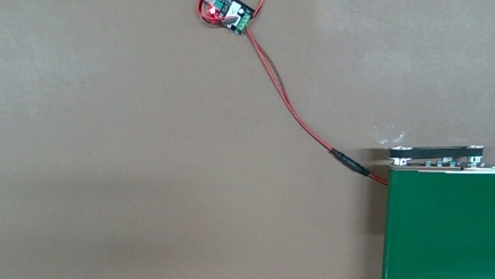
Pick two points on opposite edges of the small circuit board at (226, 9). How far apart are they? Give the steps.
True size ≈ 4.7 cm
Edge pixels: (214, 2), (247, 23)
Size in pixels = √((247 − 214)² + (23 − 2)²) = 39 px
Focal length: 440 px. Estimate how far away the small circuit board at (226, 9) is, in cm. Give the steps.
Depth = focal length × true size ÷ size in pixels = 440 × 4.7 ÷ 39 = 53.0 cm
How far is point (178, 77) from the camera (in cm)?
57.2
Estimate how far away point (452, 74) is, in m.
0.554
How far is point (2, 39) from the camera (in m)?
0.572
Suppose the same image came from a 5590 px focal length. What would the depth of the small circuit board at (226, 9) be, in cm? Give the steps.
Depth = focal length × true size ÷ size in pixels = 5590 × 4.7 ÷ 39 = 673.7 cm
